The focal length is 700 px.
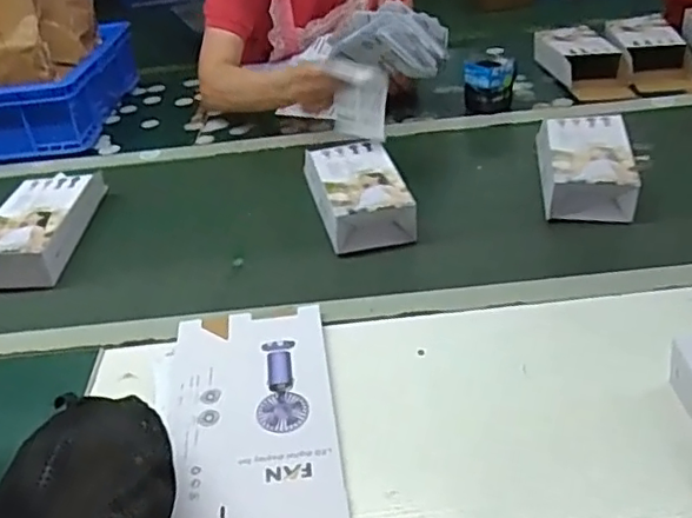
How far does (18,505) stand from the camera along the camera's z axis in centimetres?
50.0

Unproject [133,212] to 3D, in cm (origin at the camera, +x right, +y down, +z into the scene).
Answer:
(-31.6, -6.9, 103.7)

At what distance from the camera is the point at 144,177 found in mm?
1033

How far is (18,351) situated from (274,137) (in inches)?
19.93

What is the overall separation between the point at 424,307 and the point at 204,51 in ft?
2.066

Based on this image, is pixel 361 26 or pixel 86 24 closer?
pixel 361 26

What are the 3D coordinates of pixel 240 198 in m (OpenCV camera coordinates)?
(-0.163, -0.094, 1.078)

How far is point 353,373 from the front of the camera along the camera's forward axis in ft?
2.106

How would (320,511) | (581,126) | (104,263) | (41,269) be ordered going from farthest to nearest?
(104,263)
(581,126)
(41,269)
(320,511)

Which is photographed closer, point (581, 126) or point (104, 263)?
point (581, 126)

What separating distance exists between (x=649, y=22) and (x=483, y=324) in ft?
2.452

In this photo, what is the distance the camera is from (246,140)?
107.7 centimetres

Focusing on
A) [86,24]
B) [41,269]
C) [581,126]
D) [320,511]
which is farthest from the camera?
[86,24]

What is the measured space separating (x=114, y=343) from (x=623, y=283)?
0.521 metres

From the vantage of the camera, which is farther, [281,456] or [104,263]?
[104,263]

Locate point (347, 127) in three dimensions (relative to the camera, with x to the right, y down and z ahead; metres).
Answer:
(0.002, -0.174, 0.921)

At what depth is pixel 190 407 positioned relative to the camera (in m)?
0.617

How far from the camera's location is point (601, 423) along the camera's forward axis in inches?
22.88

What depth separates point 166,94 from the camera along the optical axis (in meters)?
1.305

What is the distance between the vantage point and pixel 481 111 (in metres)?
1.074

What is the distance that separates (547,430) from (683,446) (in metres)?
0.103

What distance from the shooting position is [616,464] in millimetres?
548

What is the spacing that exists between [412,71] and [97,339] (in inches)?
22.80
